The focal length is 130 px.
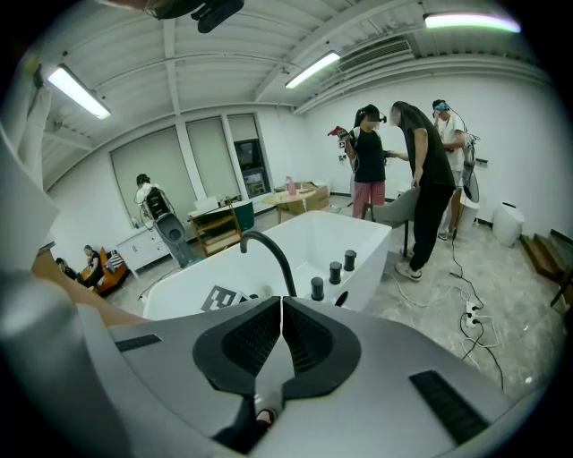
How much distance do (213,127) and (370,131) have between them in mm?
2935

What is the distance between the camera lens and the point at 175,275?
28.58 inches

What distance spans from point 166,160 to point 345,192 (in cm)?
415.3

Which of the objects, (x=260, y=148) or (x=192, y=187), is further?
(x=260, y=148)

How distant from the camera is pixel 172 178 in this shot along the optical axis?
7.143 ft

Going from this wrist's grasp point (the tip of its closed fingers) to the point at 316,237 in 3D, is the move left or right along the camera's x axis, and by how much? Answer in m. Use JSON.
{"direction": "right", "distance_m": 0.290}

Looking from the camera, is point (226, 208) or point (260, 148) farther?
point (260, 148)

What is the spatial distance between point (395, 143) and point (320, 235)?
256.0 centimetres

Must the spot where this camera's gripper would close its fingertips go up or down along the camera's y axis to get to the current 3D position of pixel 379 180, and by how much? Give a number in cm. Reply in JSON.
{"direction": "up", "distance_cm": 56.5}

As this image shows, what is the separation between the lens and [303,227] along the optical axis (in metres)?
1.202

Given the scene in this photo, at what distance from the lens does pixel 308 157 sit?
360.0 centimetres

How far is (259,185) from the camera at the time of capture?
129.03 inches

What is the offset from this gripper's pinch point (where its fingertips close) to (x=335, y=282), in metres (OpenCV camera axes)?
(0.200, 0.150, 0.379)

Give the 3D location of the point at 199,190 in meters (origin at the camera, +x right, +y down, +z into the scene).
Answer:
(-1.758, -0.794, 2.444)

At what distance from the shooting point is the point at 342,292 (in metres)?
0.496

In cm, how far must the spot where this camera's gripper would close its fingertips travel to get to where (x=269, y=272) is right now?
101.0

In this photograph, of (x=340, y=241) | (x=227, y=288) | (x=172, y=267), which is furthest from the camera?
(x=172, y=267)

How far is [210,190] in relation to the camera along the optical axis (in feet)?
8.736

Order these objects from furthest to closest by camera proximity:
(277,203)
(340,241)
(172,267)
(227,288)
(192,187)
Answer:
1. (192,187)
2. (172,267)
3. (277,203)
4. (340,241)
5. (227,288)

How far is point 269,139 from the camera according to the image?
2.923 meters

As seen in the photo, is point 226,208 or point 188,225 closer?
point 226,208

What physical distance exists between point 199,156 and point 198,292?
2.755m

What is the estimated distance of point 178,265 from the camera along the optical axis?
6.185 feet

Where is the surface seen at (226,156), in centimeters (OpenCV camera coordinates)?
(-129.7, -160.0, 262.6)

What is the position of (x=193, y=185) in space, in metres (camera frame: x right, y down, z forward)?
(-1.843, -0.892, 2.360)

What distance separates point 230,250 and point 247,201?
1922 mm

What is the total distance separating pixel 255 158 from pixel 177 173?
5.835 feet
